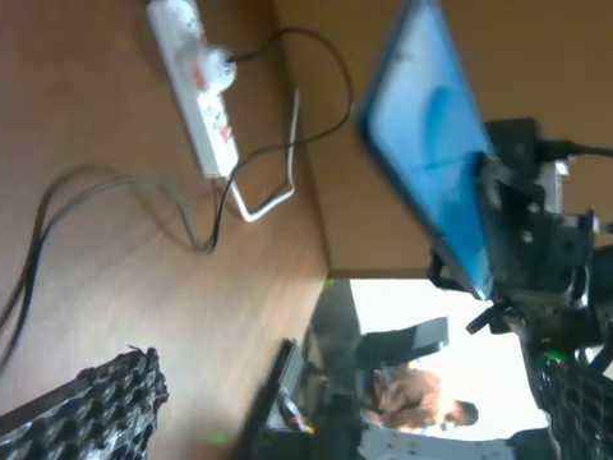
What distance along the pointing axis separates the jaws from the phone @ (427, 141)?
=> 9.3 centimetres
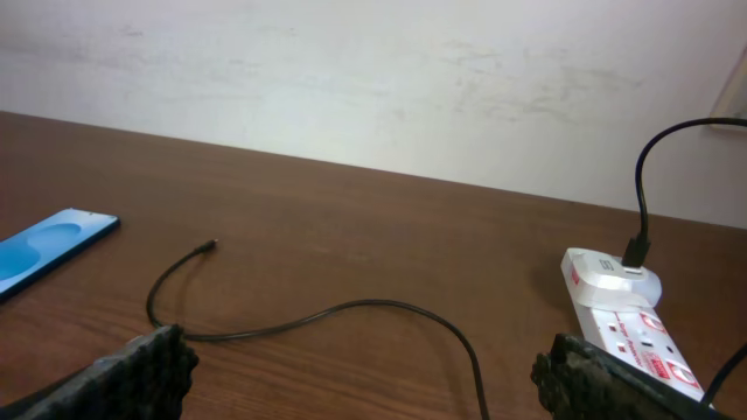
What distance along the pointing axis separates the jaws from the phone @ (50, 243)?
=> 25.9 centimetres
